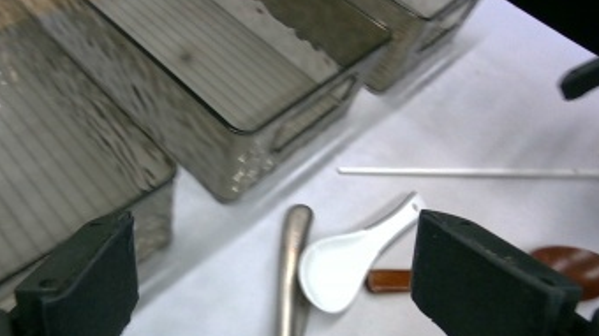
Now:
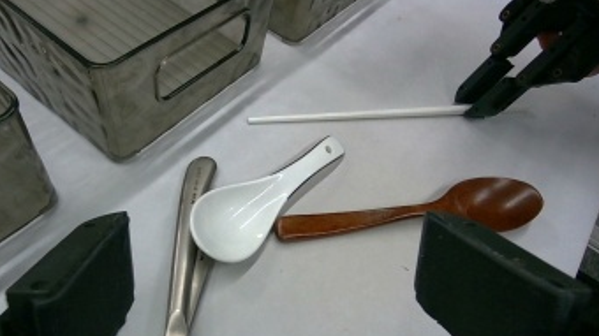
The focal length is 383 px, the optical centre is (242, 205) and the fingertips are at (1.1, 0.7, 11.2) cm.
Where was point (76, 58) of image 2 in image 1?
[221, 122]
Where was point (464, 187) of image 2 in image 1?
[543, 253]
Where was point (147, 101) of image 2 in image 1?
[263, 154]
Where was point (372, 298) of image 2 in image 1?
out of view
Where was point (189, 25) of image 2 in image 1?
[314, 93]
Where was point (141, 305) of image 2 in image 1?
out of view
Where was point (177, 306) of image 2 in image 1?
out of view
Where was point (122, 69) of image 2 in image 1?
[257, 134]
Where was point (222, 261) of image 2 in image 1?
[324, 310]
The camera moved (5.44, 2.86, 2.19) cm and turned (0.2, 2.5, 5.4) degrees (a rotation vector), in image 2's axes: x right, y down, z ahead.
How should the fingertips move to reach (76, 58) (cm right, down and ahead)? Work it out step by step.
Match in image 1: (221, 122)
Lens distortion: small
Without the rotation = (221, 122) rotated by (-0.2, -2.5, -5.4) degrees = (197, 126)
Disparity in x = 197 - 76 = 121 px
Pixels from centre = 197 - 242 = -45 px
Depth = (focal length * move right - pixels from centre * move ahead) / disparity = (383 * 5.44 - (-45) * 2.19) / 121 = (2083.52 - (-98.55)) / 121 = 2182.07 / 121 = 18.0 cm
Right of the camera = (x - centre x) * depth / focal length = (76 - 242) * 18.0 / 383 = -7.8 cm
Down from the camera = (y - centre y) * depth / focal length = (58 - 205) * 18.0 / 383 = -6.9 cm
From the fingertips = (right, down, depth) - fingertips = (-7.8, -6.9, 18.0) - (1.1, 0.7, 11.2) = (-8.9, -7.6, 6.8) cm
Would the fingertips close on that exact spot? no
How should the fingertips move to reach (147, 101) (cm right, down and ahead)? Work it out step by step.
Match in image 1: (263, 154)
Lens distortion: small
Without the rotation = (263, 154) rotated by (-0.2, -2.5, -5.4) degrees = (241, 154)
Disparity in x = 241 - 147 = 94 px
Pixels from centre = 241 - 242 = -1 px
Depth = (focal length * move right - pixels from centre * move ahead) / disparity = (383 * 5.44 - (-1) * 2.19) / 94 = (2083.52 - (-2.19)) / 94 = 2085.71 / 94 = 22.2 cm
Right of the camera ~ -5.6 cm
Down from the camera ~ -6.1 cm
From the fingertips = (right, down, depth) - fingertips = (-5.6, -6.1, 22.2) - (1.1, 0.7, 11.2) = (-6.7, -6.8, 11.0) cm
Would the fingertips close on that exact spot? no
